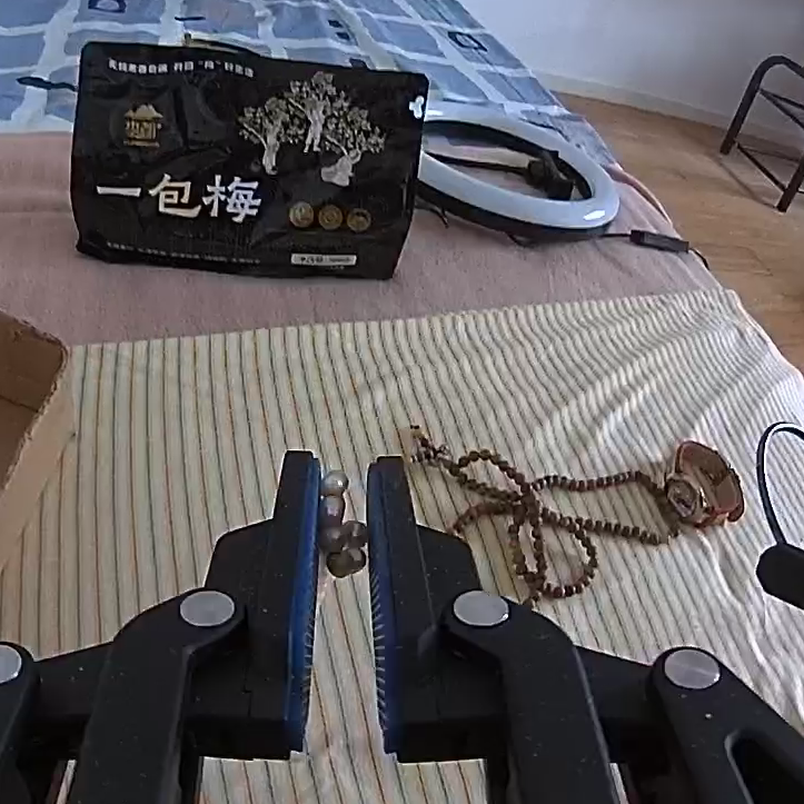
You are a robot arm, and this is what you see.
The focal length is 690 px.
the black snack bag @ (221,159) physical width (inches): 6
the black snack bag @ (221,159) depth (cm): 45
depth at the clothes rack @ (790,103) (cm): 174
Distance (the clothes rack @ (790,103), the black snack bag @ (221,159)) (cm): 203
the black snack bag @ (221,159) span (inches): 9
